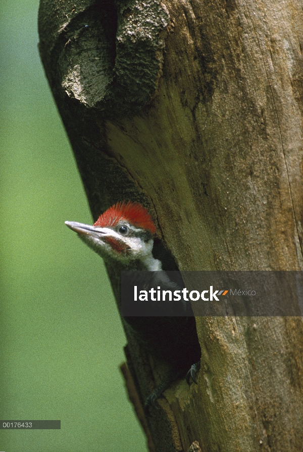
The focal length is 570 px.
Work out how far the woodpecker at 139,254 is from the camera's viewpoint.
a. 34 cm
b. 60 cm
b
